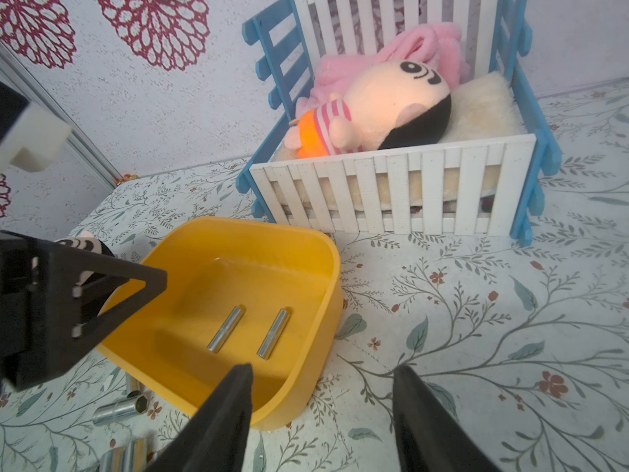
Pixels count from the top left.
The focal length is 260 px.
If the jaws kept going straight ahead, would they pass within 3cm of the box at (314, 327)?
No.
What is the distance between the camera and the box at (314, 327)? No need to be exact. Tell me briefly.
The depth is 19cm.
